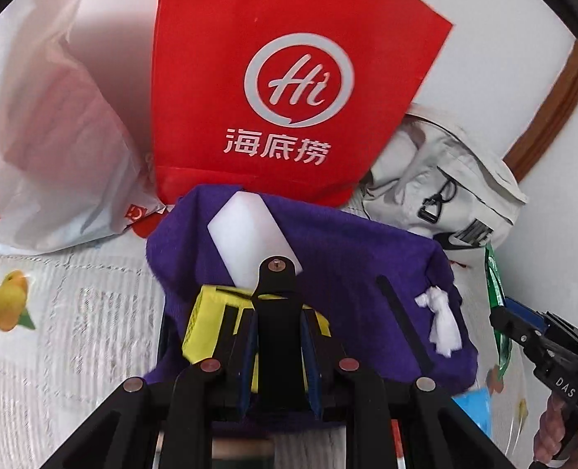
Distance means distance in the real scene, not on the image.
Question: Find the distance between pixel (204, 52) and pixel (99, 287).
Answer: 21.1 cm

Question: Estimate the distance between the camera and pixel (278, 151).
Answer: 22.7 cm

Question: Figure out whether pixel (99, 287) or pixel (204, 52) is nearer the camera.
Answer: Pixel (204, 52)

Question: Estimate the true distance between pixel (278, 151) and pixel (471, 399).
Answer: 31.4 cm

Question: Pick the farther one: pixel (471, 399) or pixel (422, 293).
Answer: Pixel (422, 293)

